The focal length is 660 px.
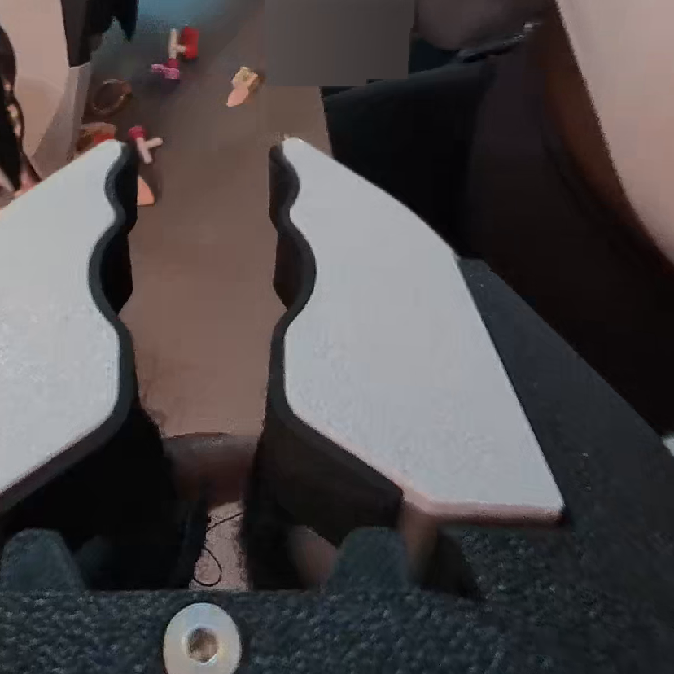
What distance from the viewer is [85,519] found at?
0.074 metres

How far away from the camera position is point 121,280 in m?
0.101

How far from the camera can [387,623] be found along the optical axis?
59 millimetres

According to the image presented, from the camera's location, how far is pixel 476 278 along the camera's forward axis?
0.096 meters

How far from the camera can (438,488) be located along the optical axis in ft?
0.238

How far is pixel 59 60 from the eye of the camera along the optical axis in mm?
202

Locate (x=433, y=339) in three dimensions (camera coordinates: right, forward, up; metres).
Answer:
(0.010, 0.087, 0.001)

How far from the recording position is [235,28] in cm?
26.8

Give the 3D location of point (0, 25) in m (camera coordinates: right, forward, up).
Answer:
(-0.119, 0.196, 0.110)

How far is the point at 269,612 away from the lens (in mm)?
58

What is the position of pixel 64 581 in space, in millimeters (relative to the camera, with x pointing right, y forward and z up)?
(-24, 59, -20)

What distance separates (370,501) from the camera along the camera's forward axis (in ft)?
0.240
